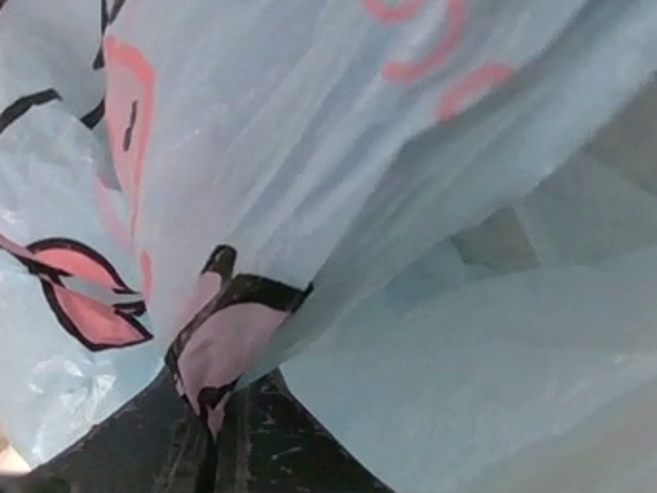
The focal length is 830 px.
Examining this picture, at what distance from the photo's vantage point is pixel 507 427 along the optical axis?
272 millimetres

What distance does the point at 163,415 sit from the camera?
0.315 feet

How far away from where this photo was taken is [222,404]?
0.334 feet

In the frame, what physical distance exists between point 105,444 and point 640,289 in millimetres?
219

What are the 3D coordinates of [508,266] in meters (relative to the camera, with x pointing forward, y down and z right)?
(0.269, 0.006, 0.057)

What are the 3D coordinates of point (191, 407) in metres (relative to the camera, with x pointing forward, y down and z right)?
(0.099, 0.020, -0.017)

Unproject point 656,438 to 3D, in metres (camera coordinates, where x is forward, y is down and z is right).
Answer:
(0.275, 0.062, 0.105)

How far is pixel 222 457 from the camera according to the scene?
0.09m

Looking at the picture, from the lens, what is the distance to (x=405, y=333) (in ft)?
0.88

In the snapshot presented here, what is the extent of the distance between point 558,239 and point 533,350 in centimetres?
3.6

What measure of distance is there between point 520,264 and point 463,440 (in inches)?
2.36

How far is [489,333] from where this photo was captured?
270 millimetres

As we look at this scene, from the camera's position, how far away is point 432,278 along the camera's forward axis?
0.884 ft

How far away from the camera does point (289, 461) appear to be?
0.08 metres

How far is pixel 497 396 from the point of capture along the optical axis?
0.27 metres

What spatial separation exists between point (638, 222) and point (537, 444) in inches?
3.06
